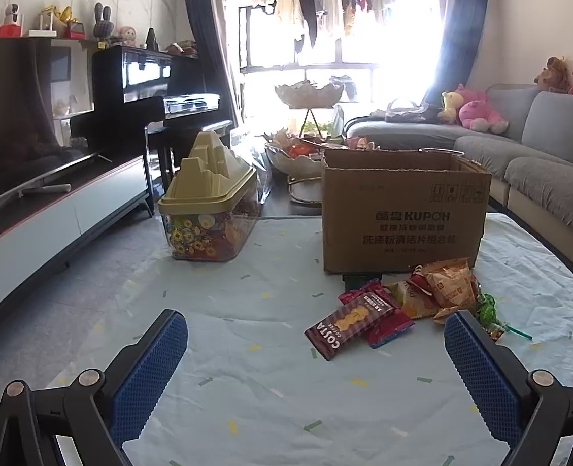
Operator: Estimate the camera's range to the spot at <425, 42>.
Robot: The spot at <425, 42> sits 2.97 m from the camera.
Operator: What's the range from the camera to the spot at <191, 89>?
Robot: The spot at <191, 89> sits 2.58 m from the camera.
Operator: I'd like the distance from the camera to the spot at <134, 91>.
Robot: The picture puts the spot at <134, 91> at a depth of 1.68 m.
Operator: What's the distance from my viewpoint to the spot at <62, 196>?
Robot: The spot at <62, 196> lies at roughly 1.06 m from the camera.
